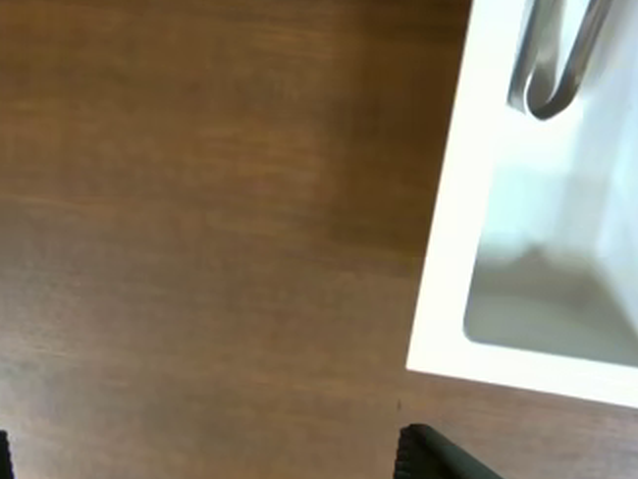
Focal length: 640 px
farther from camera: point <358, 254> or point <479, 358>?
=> point <358, 254>
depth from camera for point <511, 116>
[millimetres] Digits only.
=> 293
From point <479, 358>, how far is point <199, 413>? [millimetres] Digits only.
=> 138
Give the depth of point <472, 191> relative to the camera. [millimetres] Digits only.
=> 247
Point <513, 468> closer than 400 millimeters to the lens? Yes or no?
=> yes
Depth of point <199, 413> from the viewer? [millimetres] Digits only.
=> 314
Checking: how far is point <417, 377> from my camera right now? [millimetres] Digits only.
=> 311
